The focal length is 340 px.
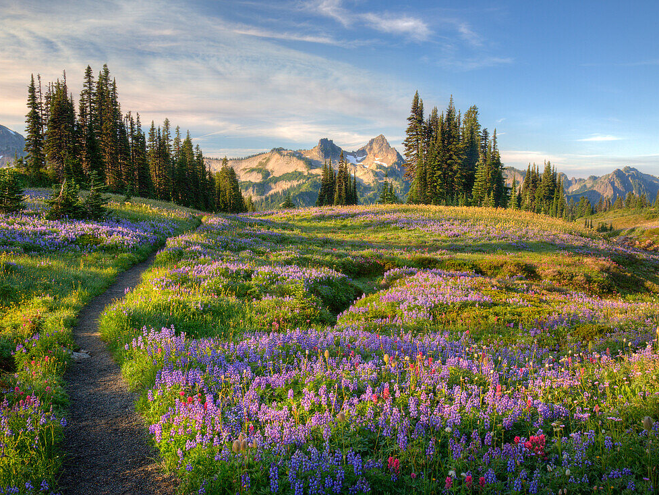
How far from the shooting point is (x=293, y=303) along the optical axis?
34.6 feet

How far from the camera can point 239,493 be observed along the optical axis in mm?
3598

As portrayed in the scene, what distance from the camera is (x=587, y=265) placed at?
59.1ft

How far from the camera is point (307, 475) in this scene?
3.81 metres

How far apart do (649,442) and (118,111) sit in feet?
249

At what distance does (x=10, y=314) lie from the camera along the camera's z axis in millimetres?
8101

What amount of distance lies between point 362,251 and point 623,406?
1744 cm

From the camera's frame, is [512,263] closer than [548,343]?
No

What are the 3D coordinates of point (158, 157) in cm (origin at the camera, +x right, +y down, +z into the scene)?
(-3764, -1989, 7392)

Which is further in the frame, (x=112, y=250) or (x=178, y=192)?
(x=178, y=192)

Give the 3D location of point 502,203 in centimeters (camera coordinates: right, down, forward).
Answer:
(3954, -1000, 7916)

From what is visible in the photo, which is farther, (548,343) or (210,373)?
(548,343)

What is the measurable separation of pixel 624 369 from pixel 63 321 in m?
11.8

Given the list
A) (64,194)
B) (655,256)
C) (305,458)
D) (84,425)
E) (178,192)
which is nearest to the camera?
(305,458)

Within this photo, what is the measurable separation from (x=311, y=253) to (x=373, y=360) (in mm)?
14090

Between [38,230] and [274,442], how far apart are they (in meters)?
18.8

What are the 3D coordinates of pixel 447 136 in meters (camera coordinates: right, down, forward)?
(23.81, -22.36, 69.73)

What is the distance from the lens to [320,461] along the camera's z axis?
3.87 m

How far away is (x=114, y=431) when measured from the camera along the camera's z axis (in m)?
5.12

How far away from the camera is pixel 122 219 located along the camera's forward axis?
2377 centimetres

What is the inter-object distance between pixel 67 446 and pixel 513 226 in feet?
109

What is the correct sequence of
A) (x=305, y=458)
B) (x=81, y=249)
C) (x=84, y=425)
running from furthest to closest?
1. (x=81, y=249)
2. (x=84, y=425)
3. (x=305, y=458)

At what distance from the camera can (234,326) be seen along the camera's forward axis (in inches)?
350
